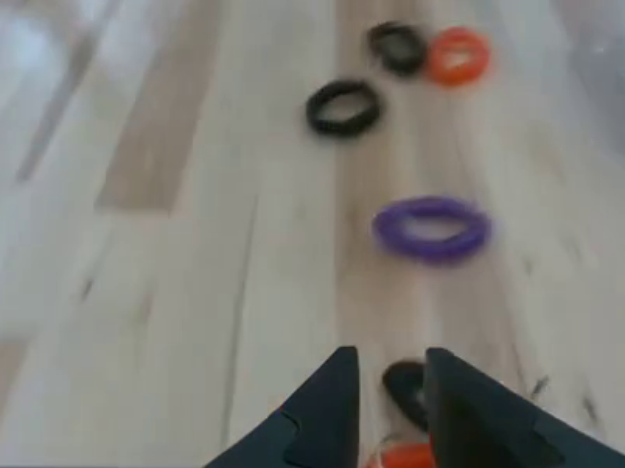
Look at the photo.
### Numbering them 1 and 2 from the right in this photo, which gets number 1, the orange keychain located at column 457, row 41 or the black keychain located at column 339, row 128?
the orange keychain

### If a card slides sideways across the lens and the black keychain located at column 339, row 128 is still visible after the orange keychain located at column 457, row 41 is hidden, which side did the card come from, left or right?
right

